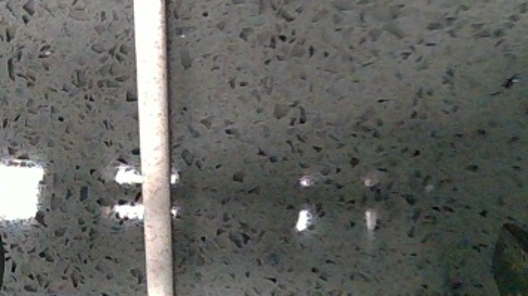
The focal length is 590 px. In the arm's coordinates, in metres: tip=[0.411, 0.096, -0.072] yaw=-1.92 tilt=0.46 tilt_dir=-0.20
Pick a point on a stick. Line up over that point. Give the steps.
Stick: pixel (150, 100)
Where the gripper would land: (233, 204)
Gap right in the picture ~ -0.018 m
Gap up in the picture ~ 0.022 m
Picture right, in the arm's axes = (cos(yaw), sin(yaw)) = (cos(-1.92), sin(-1.92)) = (-0.342, -0.940)
Picture up, in the arm's axes = (-sin(yaw), cos(yaw)) = (0.940, -0.342)
Move = gap right * picture right + gap up * picture up = -0.018 * (-0.342, -0.940) + 0.022 * (0.940, -0.342) = (0.027, 0.009) m
New position = tip + move = (0.411, 0.096) + (0.027, 0.009) = (0.438, 0.105) m
Distance to move = sqrt(0.027**2 + 0.009**2) = 0.028 m
Already lined up (within 0.02 m)? 0.028 >= 0.02, so no
